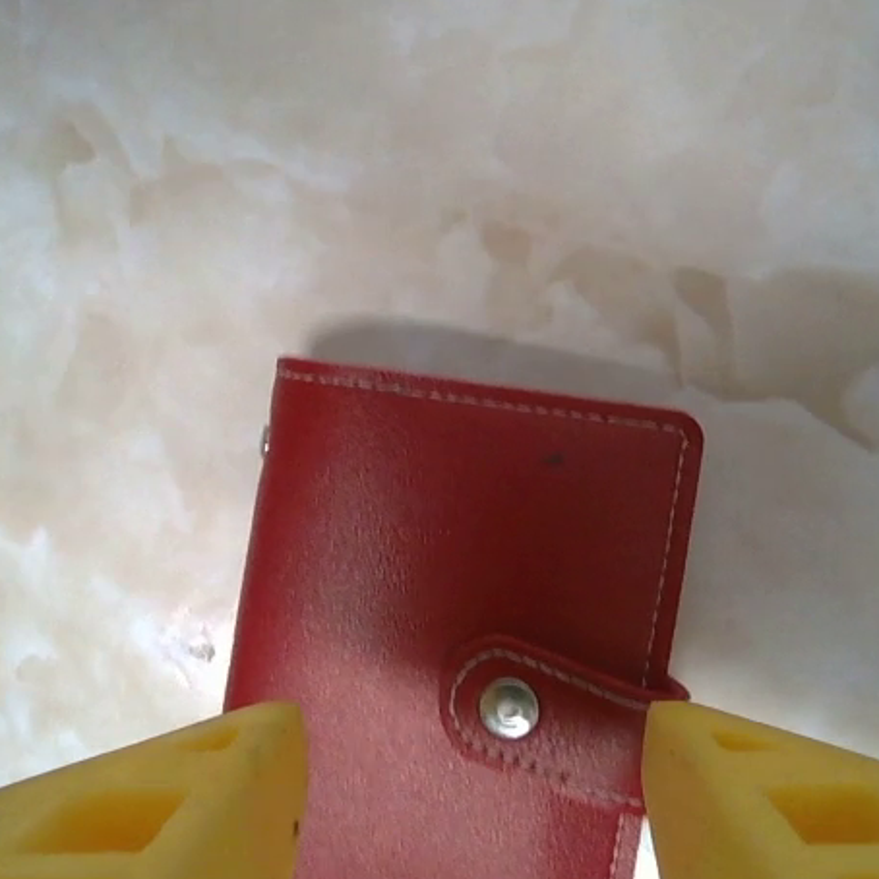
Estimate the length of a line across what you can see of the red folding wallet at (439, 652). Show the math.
True span ≈ 7.6 cm
Opposite edges: (238, 624), (677, 686)
Span in pixels = √((677 - 238)² + (686 - 624)²) = 443 px
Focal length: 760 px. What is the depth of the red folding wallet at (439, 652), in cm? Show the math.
Depth = focal length · true span / span in pixels = 760 · 7.6 / 443 = 13.0 cm
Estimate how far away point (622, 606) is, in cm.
12.3
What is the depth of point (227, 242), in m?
0.15
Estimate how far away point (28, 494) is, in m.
0.16
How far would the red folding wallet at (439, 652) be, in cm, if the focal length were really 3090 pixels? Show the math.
Depth = focal length · true span / span in pixels = 3090 · 7.6 / 443 = 53.0 cm
